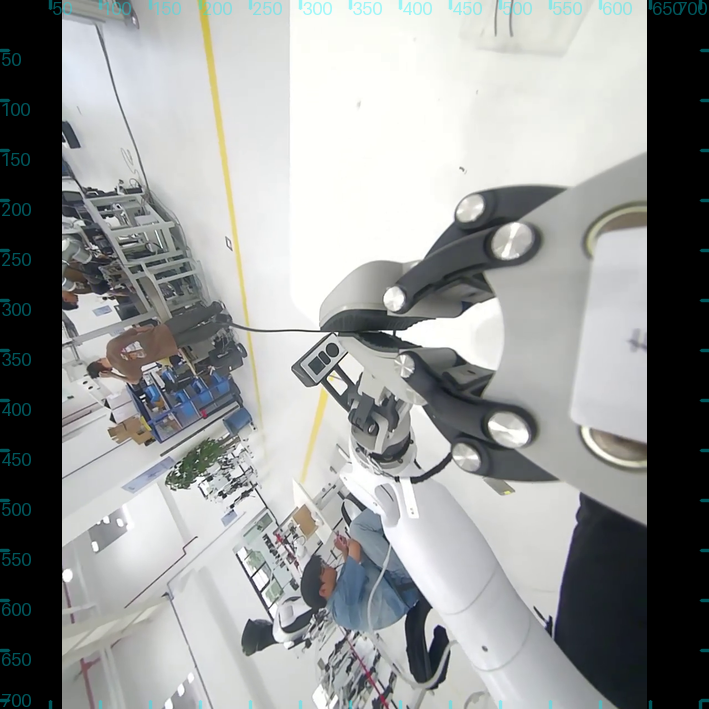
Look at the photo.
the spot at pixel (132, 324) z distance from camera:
3.94 meters
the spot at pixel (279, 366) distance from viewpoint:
3.07 meters
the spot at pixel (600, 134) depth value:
0.24 meters
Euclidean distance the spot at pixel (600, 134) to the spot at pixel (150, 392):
5.71 meters
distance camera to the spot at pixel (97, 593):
4.53 meters
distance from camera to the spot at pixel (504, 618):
0.24 meters
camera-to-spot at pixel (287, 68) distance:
1.25 meters
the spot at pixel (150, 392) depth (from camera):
4.47 meters
